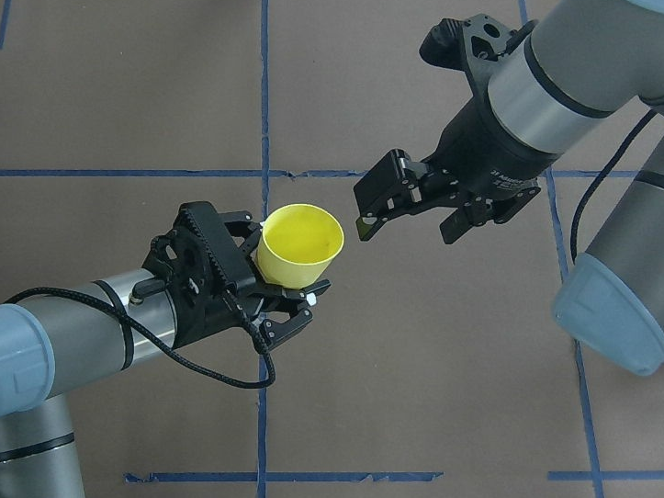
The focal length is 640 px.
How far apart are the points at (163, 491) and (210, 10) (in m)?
0.70
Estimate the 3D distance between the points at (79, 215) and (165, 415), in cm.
29.6
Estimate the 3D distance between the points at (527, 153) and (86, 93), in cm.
69.3
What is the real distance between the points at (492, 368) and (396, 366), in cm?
12.1
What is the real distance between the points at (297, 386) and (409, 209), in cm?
35.1
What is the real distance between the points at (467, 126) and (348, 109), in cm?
48.9
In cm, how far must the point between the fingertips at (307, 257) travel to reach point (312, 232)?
2.7
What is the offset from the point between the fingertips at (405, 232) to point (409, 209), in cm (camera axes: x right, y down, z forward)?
-1.2, -1.6, -7.5
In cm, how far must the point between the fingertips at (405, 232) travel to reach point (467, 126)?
15.3
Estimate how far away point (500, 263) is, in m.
0.85
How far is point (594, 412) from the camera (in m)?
0.79
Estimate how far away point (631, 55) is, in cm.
36.2
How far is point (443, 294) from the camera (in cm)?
83.8
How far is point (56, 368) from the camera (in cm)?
45.8
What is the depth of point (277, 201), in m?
0.89
